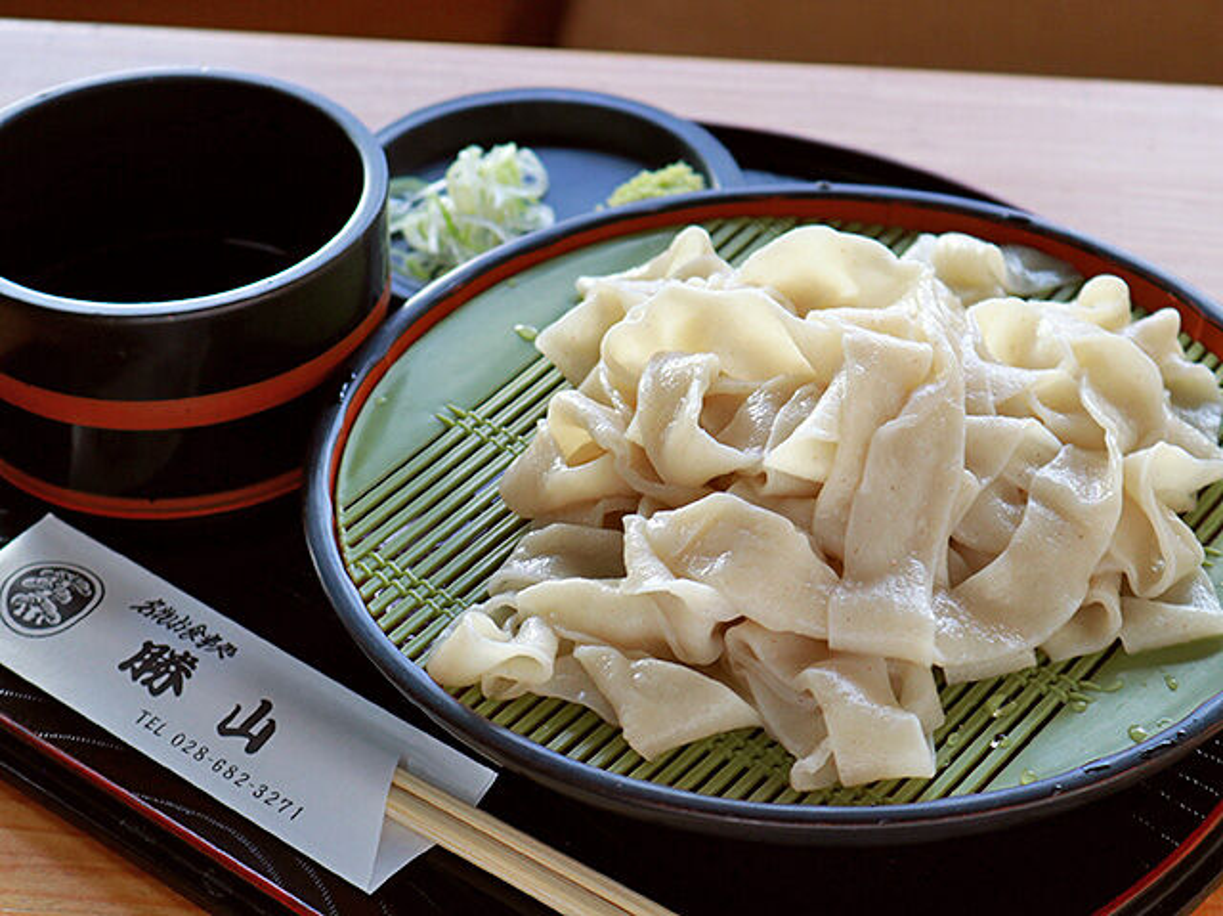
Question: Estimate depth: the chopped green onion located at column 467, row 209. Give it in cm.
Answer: Close to 59.8 centimeters.

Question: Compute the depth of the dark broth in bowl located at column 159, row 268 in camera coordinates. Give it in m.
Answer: Around 0.543 meters.

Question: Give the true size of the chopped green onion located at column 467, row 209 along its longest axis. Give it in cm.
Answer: That's around 4.4 centimeters.

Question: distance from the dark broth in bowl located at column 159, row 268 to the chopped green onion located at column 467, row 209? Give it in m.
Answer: approx 0.088 meters

